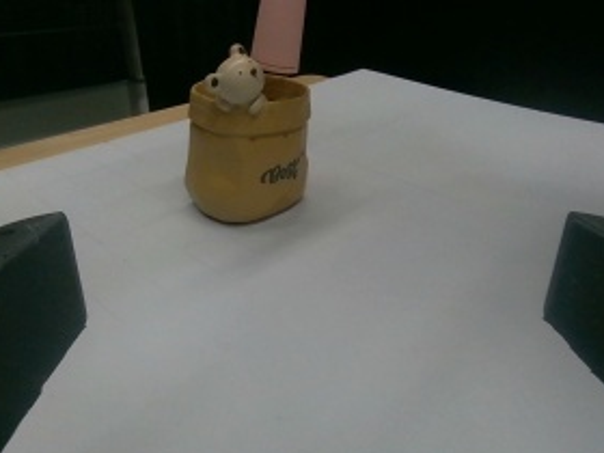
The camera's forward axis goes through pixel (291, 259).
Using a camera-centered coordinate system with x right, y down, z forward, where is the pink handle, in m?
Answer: (-0.011, -0.143, 0.289)
